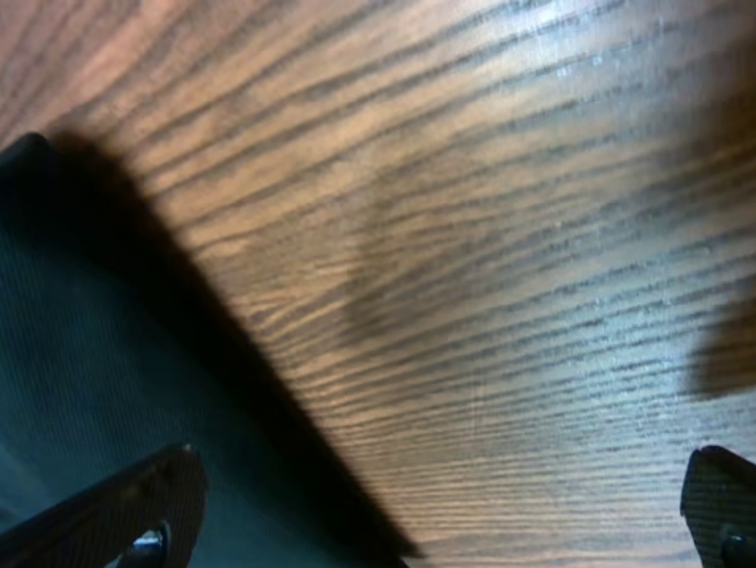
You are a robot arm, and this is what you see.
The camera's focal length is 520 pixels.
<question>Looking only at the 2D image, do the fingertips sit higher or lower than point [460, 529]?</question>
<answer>Higher.</answer>
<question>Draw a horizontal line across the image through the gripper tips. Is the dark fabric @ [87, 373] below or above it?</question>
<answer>Above.</answer>
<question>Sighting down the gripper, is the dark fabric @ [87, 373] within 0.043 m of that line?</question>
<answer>No.</answer>
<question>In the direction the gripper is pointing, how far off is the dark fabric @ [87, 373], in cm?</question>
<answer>4</answer>
